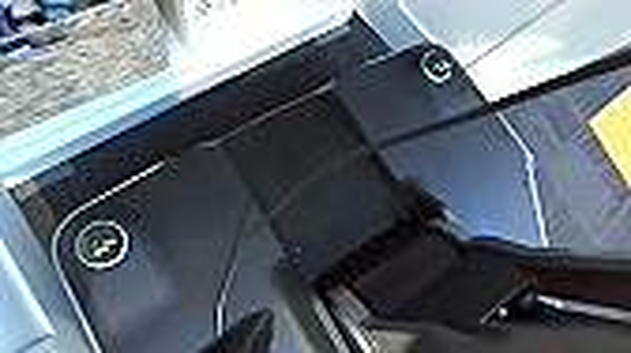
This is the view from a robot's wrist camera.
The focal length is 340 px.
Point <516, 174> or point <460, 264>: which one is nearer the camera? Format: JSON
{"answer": "point <460, 264>"}

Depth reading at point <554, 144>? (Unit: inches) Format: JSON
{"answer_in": 37.6}

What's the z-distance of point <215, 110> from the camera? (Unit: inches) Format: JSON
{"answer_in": 28.5}

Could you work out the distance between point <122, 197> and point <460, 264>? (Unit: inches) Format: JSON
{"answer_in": 15.4}

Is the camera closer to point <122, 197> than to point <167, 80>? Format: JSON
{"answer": true}

